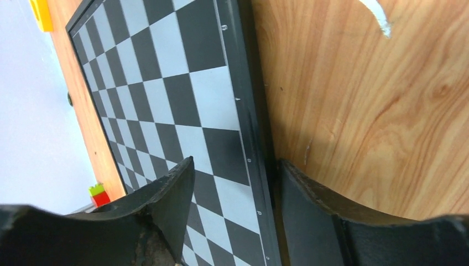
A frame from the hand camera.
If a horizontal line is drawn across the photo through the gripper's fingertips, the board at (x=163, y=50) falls above it.
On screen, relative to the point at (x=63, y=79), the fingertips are lower.
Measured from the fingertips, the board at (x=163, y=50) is 0.095 m away.
